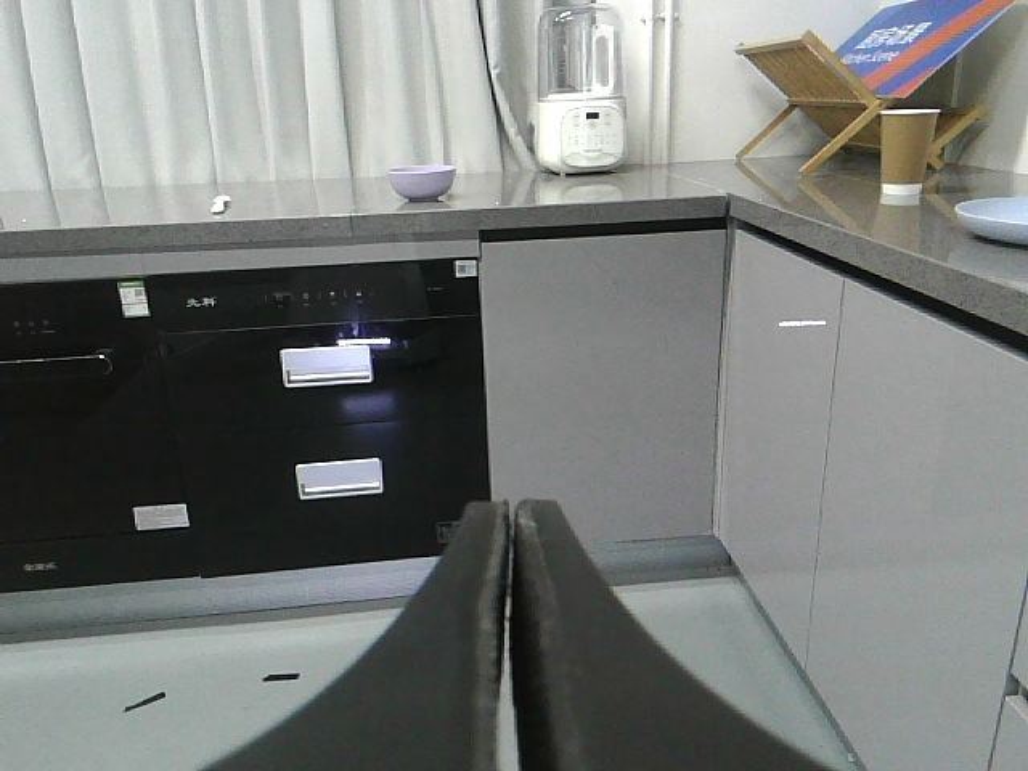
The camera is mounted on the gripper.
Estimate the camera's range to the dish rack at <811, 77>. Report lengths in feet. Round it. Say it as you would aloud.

six feet

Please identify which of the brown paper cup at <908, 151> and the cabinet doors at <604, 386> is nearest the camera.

the brown paper cup

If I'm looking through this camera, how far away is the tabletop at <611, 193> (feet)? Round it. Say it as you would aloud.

five feet

